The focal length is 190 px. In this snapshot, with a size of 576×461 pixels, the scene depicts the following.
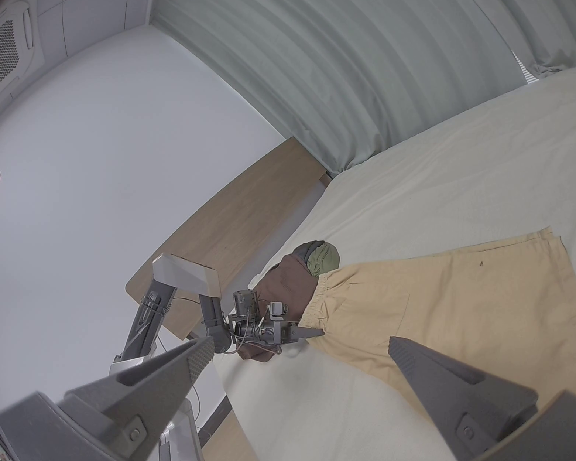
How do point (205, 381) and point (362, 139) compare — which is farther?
point (362, 139)

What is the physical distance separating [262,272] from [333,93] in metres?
1.178

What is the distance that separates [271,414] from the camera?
28.8 cm

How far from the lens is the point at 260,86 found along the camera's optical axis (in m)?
1.266

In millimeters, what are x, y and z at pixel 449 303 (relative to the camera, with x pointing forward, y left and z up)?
(215, -239, -105)

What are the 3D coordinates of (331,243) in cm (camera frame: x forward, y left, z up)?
(68.3, -15.9, -4.8)

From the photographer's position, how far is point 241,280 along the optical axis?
1.047 m

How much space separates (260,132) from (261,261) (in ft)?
3.213

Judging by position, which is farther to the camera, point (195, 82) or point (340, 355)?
point (195, 82)

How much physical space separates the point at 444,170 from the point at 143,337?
899 millimetres

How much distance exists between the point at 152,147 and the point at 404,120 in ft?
5.013

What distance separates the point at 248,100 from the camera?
1.372 m

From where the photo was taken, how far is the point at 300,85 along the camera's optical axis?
1127 millimetres

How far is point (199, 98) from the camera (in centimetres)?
122.5

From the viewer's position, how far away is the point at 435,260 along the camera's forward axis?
10.97 inches

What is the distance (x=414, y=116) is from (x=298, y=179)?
0.852 meters

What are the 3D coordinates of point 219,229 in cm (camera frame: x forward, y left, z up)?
(103.6, 38.0, 0.8)

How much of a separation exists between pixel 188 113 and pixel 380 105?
1271 millimetres

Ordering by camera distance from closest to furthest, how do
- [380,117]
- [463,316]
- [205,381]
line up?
[463,316]
[205,381]
[380,117]

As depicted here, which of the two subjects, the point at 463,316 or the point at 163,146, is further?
the point at 163,146

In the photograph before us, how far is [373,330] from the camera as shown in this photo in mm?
267

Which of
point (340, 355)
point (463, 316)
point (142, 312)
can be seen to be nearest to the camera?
point (463, 316)

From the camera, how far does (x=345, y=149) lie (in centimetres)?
129.9
